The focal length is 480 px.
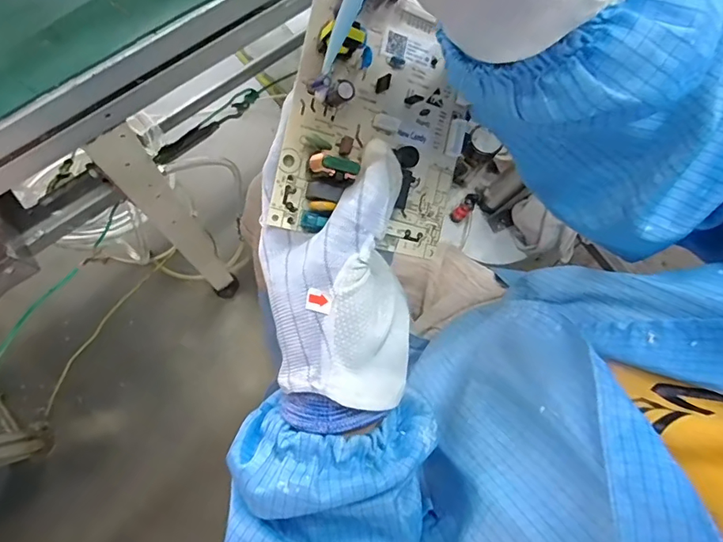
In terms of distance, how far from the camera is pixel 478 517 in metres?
0.23

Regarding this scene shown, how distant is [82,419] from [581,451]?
1.07 m

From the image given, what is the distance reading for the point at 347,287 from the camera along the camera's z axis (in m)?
0.22

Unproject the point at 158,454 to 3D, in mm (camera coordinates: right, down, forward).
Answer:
(-458, 411, 1074)

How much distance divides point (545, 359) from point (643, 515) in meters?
0.10

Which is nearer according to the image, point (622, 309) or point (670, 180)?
point (670, 180)

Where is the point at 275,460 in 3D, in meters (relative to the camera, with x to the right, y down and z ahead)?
(-0.042, 0.090, 0.233)

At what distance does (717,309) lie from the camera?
0.23 metres

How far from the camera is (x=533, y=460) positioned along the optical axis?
0.776 feet

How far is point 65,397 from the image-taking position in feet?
3.20

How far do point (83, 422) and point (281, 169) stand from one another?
1.01 metres

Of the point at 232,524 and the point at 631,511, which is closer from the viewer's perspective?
the point at 631,511

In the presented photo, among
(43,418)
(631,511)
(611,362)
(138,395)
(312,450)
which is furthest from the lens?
(138,395)

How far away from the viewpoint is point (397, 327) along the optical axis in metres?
0.25

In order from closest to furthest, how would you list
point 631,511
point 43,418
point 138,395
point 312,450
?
point 631,511 < point 312,450 < point 43,418 < point 138,395

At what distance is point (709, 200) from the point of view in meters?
0.25

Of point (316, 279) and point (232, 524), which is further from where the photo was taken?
point (232, 524)

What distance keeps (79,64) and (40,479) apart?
1059mm

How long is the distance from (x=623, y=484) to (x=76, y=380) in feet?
3.50

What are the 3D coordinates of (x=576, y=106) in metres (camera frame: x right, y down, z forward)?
(0.080, -0.062, 0.184)

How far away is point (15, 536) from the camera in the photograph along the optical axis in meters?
1.07

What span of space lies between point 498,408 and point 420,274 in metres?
0.30

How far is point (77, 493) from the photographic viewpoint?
3.456ft
